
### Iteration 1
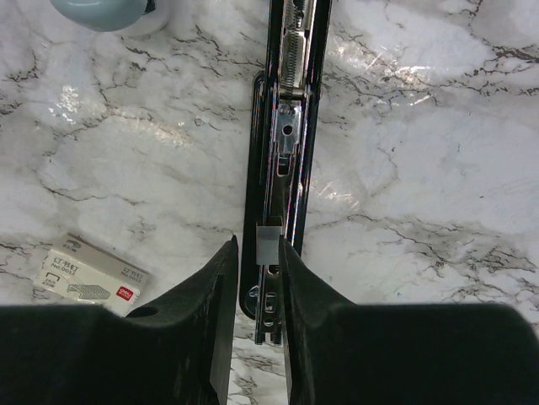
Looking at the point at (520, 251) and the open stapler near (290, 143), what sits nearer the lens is the open stapler near (290, 143).
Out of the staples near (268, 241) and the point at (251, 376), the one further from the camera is the point at (251, 376).
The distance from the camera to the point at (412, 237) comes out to 7.9 inches.

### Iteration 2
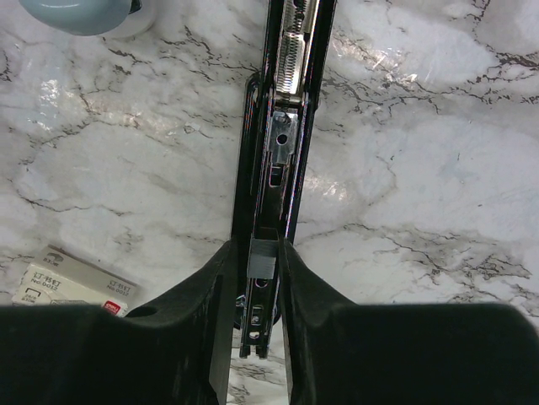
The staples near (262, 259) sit 6.1 inches from the camera.

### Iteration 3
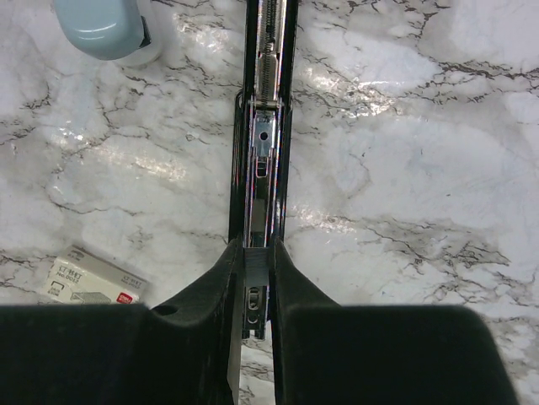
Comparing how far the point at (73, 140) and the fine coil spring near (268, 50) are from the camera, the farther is the point at (73, 140).
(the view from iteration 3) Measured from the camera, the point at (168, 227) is 8.2 inches away.
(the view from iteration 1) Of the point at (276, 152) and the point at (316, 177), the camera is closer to the point at (276, 152).
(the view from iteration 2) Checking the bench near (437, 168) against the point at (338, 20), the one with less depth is the point at (338, 20).
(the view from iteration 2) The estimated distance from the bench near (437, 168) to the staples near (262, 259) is 4.1 inches.
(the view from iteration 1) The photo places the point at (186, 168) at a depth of 7.0 inches.
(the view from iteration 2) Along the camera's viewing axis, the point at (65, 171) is 6.4 inches out.
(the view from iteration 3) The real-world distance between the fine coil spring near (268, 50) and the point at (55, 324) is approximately 5.9 inches.
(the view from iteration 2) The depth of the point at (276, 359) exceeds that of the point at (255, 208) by 3.3 inches.
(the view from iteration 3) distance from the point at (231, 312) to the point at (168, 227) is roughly 5.1 inches
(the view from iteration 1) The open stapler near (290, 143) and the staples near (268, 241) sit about 1.9 inches from each other.
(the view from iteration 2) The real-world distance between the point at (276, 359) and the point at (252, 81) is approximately 7.4 inches.
